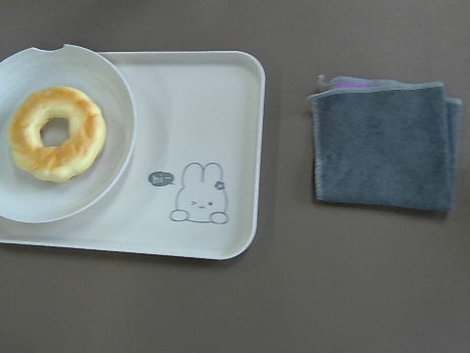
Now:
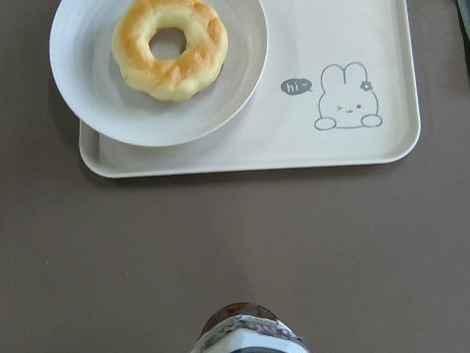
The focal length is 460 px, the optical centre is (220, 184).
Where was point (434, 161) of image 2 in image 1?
[266, 262]
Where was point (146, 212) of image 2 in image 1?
[20, 275]
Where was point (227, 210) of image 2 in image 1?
[84, 283]
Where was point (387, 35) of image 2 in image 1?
[246, 141]
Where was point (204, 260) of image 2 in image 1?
[58, 325]
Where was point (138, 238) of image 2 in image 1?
[10, 297]
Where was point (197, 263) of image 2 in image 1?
[52, 326]
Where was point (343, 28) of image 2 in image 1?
[209, 130]
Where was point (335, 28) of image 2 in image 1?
[202, 129]
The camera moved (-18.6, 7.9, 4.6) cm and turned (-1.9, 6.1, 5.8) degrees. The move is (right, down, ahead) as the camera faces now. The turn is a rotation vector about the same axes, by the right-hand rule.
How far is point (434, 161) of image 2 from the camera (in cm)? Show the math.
Match in image 1: (266, 262)
Lens distortion: small
With the camera's turn undone = (266, 262) rotated by (1.9, -6.1, -5.8) degrees = (224, 243)
Disparity in x = 224 - 434 = -210 px
Pixels from centre = 224 - 220 = 4 px
Depth = (focal length * move right - pixels from centre * move ahead) / disparity = (460 * (-18.6) - 4 * 4.6) / (-210) = (-8556 - 18.4) / (-210) = -8574.4 / (-210) = 40.8 cm
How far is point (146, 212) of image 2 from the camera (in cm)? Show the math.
Match in image 1: (20, 275)
Lens distortion: small
With the camera's turn undone = (20, 275) rotated by (1.9, -6.1, -5.8) degrees = (-29, 287)
Disparity in x = -29 - 146 = -175 px
Pixels from centre = -29 - 220 = -249 px
Depth = (focal length * move right - pixels from centre * move ahead) / disparity = (460 * (-18.6) - (-249) * 4.6) / (-175) = (-8556 - (-1145.4)) / (-175) = -7410.6 / (-175) = 42.3 cm
